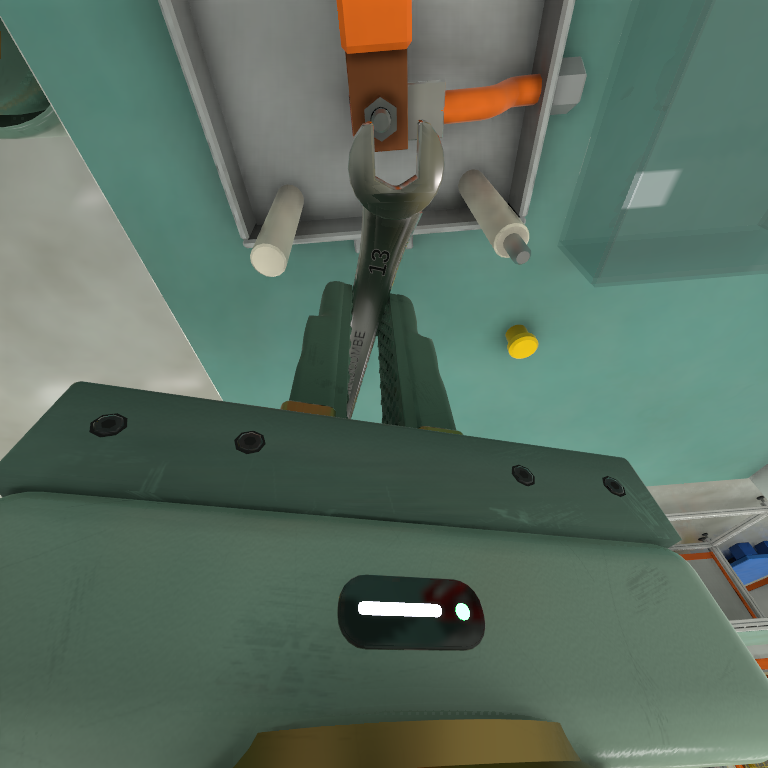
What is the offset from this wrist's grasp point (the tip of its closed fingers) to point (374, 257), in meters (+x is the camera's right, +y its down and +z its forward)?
(0.004, -0.014, -0.021)

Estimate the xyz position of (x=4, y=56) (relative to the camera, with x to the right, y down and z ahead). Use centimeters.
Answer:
(-33.7, -29.0, 31.6)

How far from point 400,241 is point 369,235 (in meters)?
0.011

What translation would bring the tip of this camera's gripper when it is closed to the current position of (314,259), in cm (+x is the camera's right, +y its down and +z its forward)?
(-4.1, -5.6, 10.1)

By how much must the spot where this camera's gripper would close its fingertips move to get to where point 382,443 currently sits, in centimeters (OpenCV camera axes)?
(0.7, 4.2, -8.4)

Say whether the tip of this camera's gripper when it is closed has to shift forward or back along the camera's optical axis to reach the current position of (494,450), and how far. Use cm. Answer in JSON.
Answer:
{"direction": "back", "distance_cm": 7.8}

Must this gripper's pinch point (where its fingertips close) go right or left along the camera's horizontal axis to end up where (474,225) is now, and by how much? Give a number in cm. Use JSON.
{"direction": "right", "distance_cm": 6.2}

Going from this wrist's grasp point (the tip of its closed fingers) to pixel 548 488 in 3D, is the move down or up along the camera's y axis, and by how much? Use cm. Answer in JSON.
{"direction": "down", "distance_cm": 5.1}

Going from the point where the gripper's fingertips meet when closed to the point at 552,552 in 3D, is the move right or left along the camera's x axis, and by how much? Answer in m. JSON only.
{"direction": "right", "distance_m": 0.035}

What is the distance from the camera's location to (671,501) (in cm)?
251.4

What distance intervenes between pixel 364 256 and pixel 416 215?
2.3 centimetres

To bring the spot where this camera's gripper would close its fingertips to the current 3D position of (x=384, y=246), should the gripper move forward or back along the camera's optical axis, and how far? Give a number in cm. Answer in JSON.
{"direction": "back", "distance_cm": 2.3}

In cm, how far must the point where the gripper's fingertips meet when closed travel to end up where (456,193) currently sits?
12.3

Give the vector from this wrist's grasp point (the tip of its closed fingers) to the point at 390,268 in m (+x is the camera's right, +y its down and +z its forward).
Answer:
(0.010, -0.012, -0.017)

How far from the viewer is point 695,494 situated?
2.453m

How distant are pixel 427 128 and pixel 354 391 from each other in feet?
0.355

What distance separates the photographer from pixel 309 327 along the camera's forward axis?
110 mm

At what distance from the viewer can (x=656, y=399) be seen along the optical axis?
0.386 m

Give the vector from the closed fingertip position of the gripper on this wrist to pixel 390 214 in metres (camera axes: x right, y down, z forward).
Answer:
(0.010, -0.025, -0.031)

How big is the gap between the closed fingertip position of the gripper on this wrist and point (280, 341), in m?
0.171
